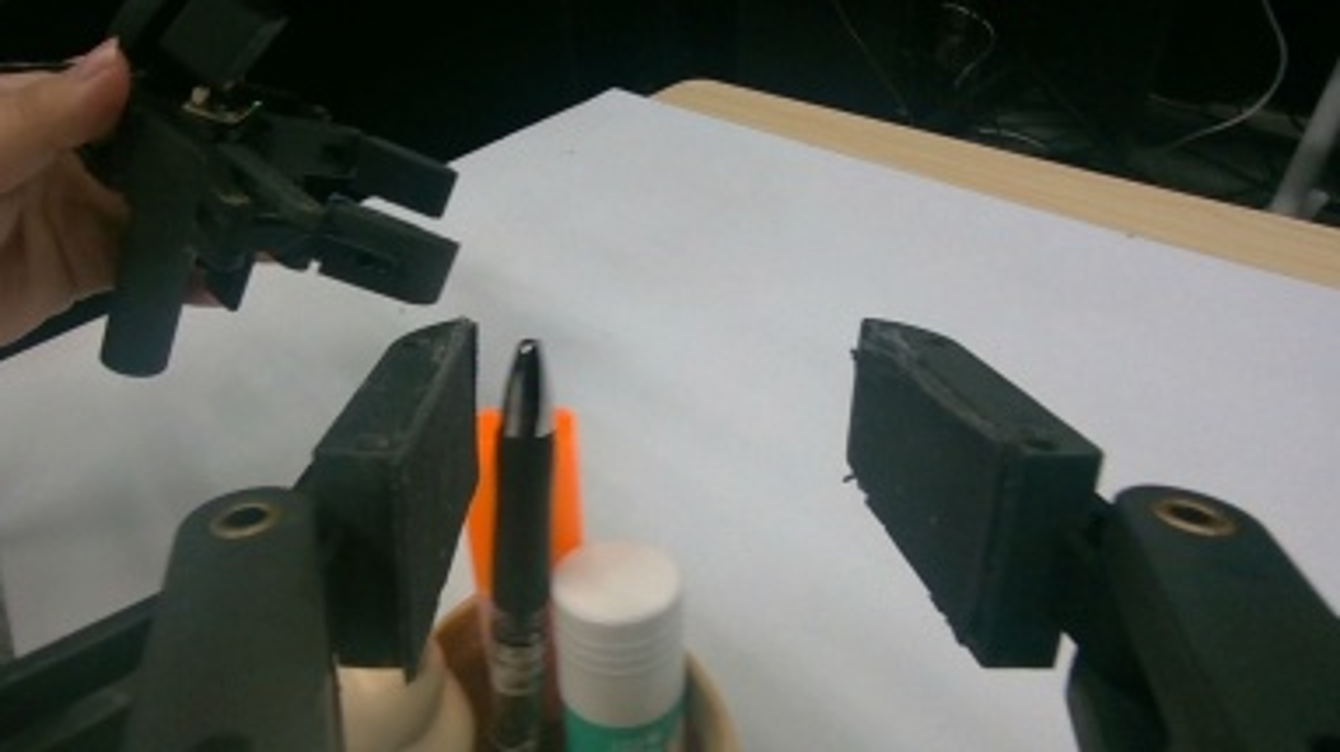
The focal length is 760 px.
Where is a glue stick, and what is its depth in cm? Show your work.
Pixel: (617, 631)
Edge pixels: (558, 647), (683, 647)
Size in the image = 683 - 558 = 125 px
Actual size: about 2.5 cm
Distance from the camera = focal length * actual size / size in the image = 760 * 2.5 / 125 = 15.2 cm
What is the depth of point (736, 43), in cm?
153.1
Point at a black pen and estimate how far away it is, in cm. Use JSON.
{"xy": [519, 508], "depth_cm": 13.6}
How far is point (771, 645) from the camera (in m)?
0.241
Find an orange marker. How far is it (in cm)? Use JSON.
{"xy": [561, 491], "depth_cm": 15.1}
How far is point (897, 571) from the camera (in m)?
0.255
